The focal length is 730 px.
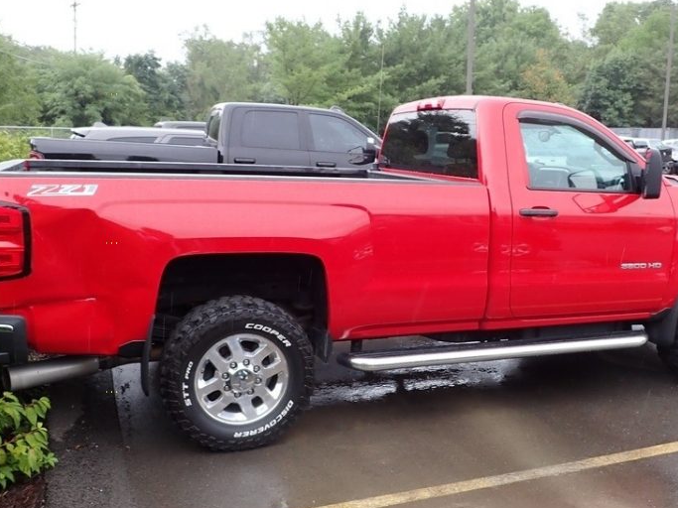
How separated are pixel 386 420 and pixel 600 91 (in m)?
61.2

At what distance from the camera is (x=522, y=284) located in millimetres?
4635

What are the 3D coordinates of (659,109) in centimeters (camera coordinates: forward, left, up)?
(6088, -2745, 1238)

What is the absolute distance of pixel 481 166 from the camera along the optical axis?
466 cm

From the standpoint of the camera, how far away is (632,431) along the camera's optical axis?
456 cm

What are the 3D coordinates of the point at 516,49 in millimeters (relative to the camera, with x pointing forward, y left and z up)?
(51580, -12739, 14708)

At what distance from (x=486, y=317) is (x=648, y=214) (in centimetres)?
137

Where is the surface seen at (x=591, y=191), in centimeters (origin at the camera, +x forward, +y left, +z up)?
(481, -169, 42)

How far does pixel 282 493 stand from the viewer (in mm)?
3785

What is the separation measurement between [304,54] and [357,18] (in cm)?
415

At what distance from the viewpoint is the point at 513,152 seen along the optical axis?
185 inches

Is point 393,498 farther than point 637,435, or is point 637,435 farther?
point 637,435

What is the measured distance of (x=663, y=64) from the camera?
59.7 metres

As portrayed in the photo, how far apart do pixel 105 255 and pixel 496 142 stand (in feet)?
8.21

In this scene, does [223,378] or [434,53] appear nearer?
[223,378]

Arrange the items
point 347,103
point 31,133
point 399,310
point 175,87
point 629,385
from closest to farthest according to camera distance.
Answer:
point 399,310 < point 629,385 < point 31,133 < point 347,103 < point 175,87

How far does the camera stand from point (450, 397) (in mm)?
5202

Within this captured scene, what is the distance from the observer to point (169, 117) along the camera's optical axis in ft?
172

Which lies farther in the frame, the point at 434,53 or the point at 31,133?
the point at 434,53

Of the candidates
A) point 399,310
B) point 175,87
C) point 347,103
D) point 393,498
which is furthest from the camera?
point 175,87

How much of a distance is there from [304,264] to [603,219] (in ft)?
6.66

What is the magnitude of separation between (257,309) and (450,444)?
1428 mm

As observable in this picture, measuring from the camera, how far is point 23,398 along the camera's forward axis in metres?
4.40
